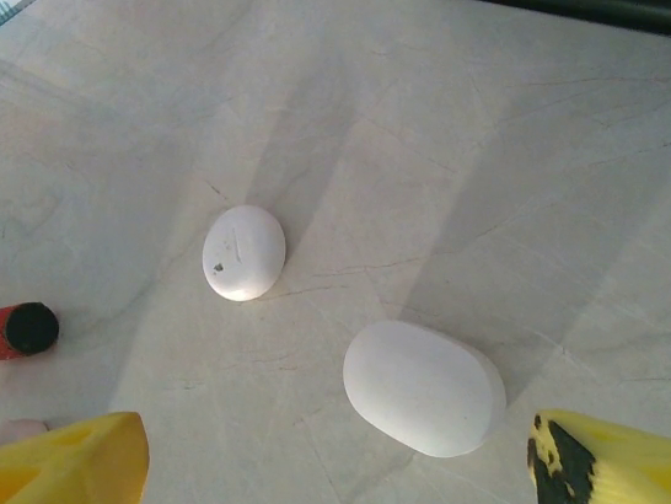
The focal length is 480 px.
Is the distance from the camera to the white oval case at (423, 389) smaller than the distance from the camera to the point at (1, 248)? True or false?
true
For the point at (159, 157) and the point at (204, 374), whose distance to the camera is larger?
the point at (159, 157)
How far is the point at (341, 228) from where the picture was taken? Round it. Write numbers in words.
twenty-three centimetres
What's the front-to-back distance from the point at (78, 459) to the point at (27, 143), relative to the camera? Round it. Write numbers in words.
thirty-nine centimetres
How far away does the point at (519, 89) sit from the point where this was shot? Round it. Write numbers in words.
twenty centimetres
